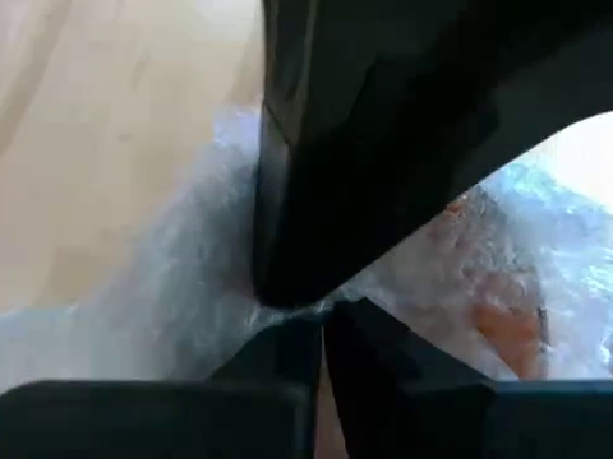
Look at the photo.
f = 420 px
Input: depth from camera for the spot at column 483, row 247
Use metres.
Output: 0.106 m
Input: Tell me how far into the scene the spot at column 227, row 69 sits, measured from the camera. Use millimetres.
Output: 178 mm
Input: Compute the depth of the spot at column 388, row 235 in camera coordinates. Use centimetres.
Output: 7.4 cm
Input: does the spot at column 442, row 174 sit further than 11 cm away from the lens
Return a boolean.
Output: False
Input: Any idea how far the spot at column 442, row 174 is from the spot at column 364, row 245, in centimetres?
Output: 1.9 cm
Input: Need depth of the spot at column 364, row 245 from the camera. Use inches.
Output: 3.0 in
